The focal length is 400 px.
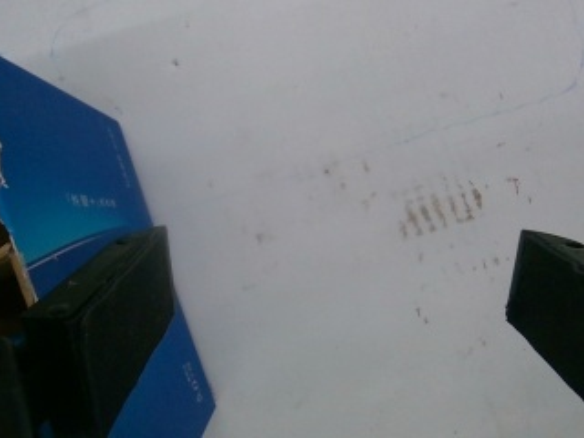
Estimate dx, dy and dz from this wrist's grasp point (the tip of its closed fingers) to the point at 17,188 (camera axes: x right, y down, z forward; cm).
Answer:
(-12.9, -2.1, 5.7)

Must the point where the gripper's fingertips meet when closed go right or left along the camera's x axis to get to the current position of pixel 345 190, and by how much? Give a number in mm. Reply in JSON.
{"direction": "right", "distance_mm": 32}

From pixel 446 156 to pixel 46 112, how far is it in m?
0.278

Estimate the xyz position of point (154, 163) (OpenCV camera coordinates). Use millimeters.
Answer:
(-111, -45, 322)

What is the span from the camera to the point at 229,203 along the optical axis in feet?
1.056

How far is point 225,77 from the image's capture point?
1.047ft

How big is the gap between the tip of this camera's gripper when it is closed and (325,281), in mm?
215

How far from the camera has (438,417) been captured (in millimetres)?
326

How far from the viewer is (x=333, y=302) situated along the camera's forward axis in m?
0.323

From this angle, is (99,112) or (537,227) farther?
(537,227)

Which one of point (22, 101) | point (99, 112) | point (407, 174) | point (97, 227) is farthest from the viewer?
point (407, 174)

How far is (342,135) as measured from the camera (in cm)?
31.9

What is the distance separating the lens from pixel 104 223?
0.241 meters

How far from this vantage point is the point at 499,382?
32.4 cm

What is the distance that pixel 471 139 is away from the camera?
0.318 meters

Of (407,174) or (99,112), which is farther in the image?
(407,174)

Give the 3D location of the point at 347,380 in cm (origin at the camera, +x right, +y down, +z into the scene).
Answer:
(4.6, 13.3, 32.5)

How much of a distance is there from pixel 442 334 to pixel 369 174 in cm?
14.5

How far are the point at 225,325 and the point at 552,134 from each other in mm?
310

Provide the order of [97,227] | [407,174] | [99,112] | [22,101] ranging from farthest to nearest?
1. [407,174]
2. [99,112]
3. [97,227]
4. [22,101]

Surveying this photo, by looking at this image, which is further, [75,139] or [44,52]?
[44,52]

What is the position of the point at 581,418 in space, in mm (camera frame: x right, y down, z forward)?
(243, 168, 325)

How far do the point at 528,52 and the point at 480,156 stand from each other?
0.093 meters

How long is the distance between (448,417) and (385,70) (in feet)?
0.953

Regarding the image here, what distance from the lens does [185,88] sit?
320 mm

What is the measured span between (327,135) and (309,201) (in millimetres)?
55

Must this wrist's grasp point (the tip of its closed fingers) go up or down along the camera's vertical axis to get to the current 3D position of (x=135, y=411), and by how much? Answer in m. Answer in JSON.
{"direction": "down", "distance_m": 0.095}
